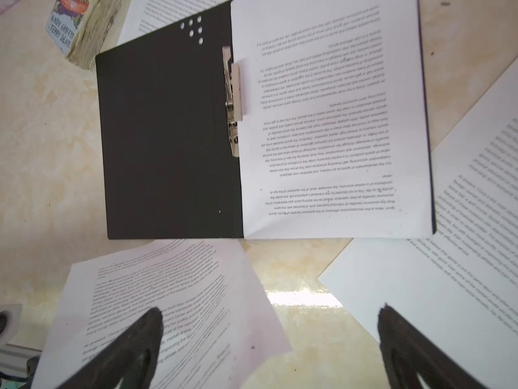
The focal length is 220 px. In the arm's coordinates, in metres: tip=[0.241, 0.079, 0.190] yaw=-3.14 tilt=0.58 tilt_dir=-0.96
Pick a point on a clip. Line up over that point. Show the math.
Clip: at (232, 77)
Going straight down, the gripper lands at: (318, 239)
Error right in the image ≈ -0.109 m
Error up in the image ≈ 0.195 m
Image right, in the arm's axes = (cos(yaw), sin(yaw)) = (cos(-3.14), sin(-3.14)) = (-1.000, -0.002)
Image up, in the arm's axes = (-sin(yaw), cos(yaw)) = (0.002, -1.000)
Move = error right × image right + error up × image up = -0.109 × (-1.000, -0.002) + 0.195 × (0.002, -1.000) = (0.109, -0.195) m
Goal = tip + move = (0.241, 0.079) + (0.109, -0.195) = (0.350, -0.116) m
Length of the move = √(0.109² + (-0.195)²) = 0.223 m
Lined up to begin with (within 0.02 m)? 0.223 ≥ 0.02, so no
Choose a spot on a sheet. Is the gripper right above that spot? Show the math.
Sheet: at (485, 285)
Going straight down, the gripper lands at: (318, 239)
Error right in the image ≈ 0.161 m
Error up in the image ≈ -0.032 m
Image right, in the arm's axes = (cos(yaw), sin(yaw)) = (cos(-3.14), sin(-3.14)) = (-1.000, -0.002)
Image up, in the arm's axes = (-sin(yaw), cos(yaw)) = (0.002, -1.000)
Move = error right × image right + error up × image up = 0.161 × (-1.000, -0.002) + (-0.032) × (0.002, -1.000) = (-0.161, 0.032) m
Goal = tip + move = (0.241, 0.079) + (-0.161, 0.032) = (0.080, 0.111) m
Length of the move = √((-0.161)² + 0.032²) = 0.164 m
Lined up (within 0.02 m)? 0.164 ≥ 0.02, so no
